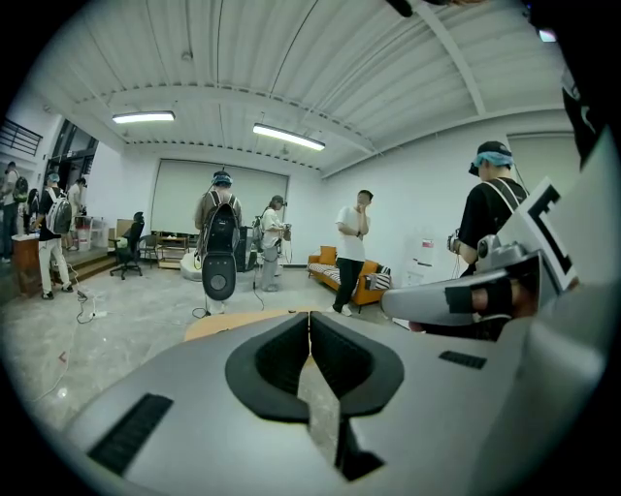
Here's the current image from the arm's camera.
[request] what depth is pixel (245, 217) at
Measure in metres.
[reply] 3.50
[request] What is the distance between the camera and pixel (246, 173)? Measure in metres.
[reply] 3.35
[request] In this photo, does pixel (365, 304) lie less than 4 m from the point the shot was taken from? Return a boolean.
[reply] True
